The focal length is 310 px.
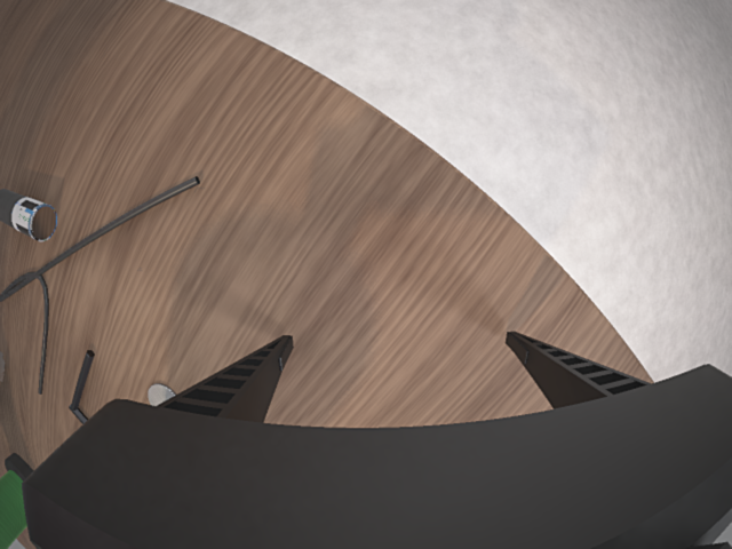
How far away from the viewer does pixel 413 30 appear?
2.227 ft

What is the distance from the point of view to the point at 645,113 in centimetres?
69.6

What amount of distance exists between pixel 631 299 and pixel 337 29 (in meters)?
1.25

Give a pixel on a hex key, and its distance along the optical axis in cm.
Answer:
(81, 387), 12.9 cm

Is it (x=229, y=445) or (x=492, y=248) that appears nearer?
(x=229, y=445)

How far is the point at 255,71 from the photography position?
10.7 cm

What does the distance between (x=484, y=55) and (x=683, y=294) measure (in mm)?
1182

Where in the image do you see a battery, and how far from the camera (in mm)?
(28, 215), 96 mm

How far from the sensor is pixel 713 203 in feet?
2.43

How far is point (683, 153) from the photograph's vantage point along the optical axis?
0.71 meters

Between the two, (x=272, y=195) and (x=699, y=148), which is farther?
(x=699, y=148)

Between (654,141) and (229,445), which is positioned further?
(654,141)

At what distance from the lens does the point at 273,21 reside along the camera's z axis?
67.0 centimetres

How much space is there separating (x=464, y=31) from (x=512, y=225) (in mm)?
900

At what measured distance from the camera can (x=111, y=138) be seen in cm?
11.0

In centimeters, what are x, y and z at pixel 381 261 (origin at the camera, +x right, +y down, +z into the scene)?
(0.6, -0.5, 12.1)

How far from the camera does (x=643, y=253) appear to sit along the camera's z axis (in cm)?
77.9

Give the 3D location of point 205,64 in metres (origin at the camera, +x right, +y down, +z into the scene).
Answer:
(-0.072, -0.094, 0.106)

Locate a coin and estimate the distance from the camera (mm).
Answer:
(159, 394), 130 mm

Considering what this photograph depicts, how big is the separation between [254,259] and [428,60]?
2.740ft
